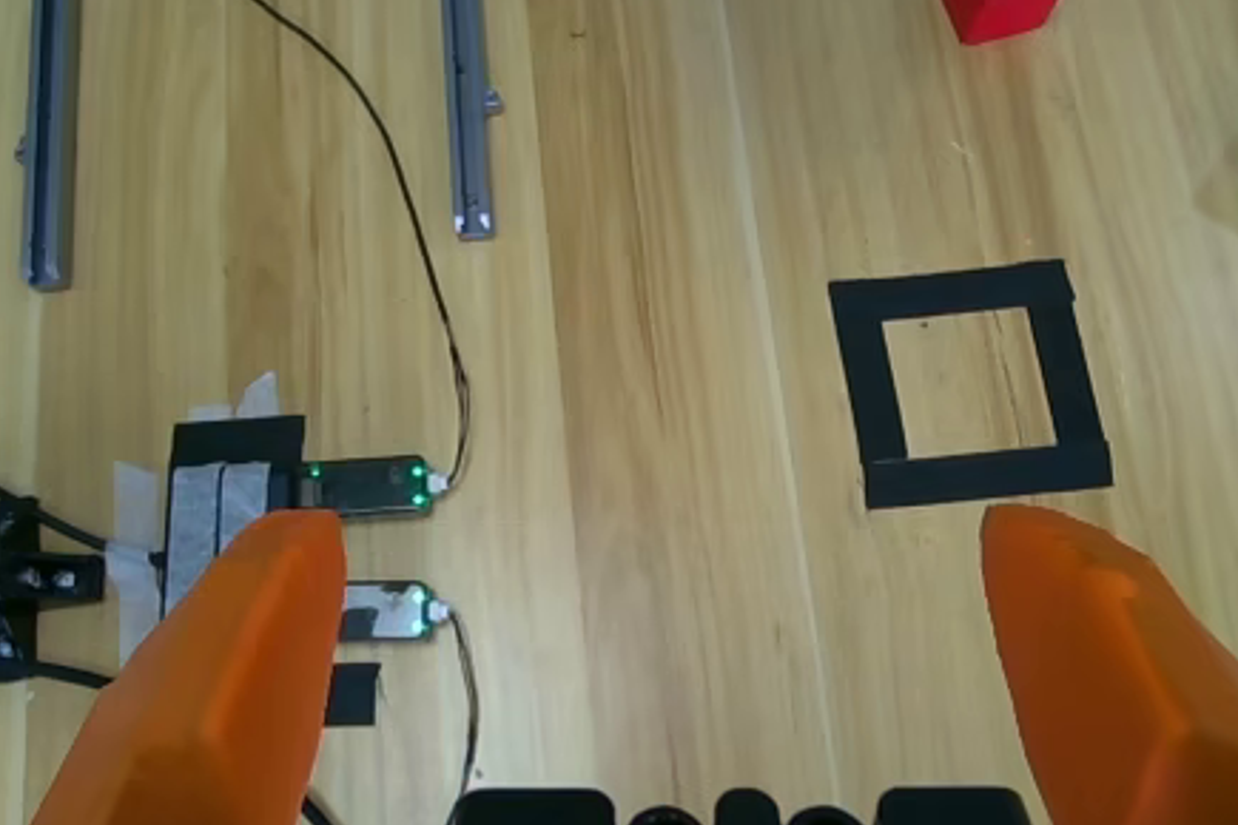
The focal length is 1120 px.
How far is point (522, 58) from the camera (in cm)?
51.4
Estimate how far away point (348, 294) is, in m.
0.485
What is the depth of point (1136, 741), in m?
0.107
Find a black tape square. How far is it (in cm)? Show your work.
Pixel: (900, 482)
Edge pixels: (850, 398), (1084, 372)
Apparent span = sqrt((1084 - 850)**2 + (398 - 372)**2) = 235 px
Physical span ~ 10.0 cm
Distance from the camera = focal length * physical span / apparent span = 1120 * 10.0 / 235 = 47.7 cm
